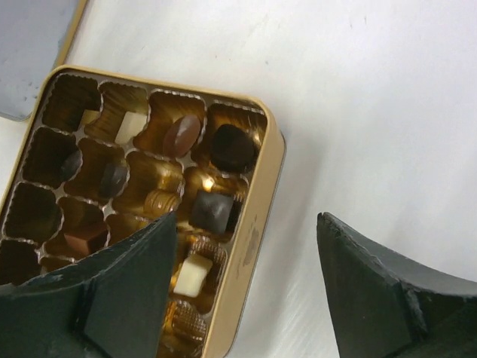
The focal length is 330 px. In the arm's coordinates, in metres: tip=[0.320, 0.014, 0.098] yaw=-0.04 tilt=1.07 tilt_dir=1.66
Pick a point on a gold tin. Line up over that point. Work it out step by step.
Gold tin: at (87, 97)
Going straight down, the gripper lands at: (276, 225)
Error right in the image ≈ -0.141 m
Error up in the image ≈ 0.098 m
Image right, in the arm's axes = (cos(yaw), sin(yaw)) = (cos(-0.04), sin(-0.04)) = (0.999, -0.040)
Image up, in the arm's axes = (-sin(yaw), cos(yaw)) = (0.040, 0.999)
Move = error right × image right + error up × image up = -0.141 × (0.999, -0.040) + 0.098 × (0.040, 0.999) = (-0.137, 0.104) m
New position = tip + move = (0.320, 0.014) + (-0.137, 0.104) = (0.183, 0.118) m
Distance to move = √((-0.137)² + 0.104²) = 0.172 m
Lined up before moving (within 0.02 m)? 0.172 ≥ 0.02, so no
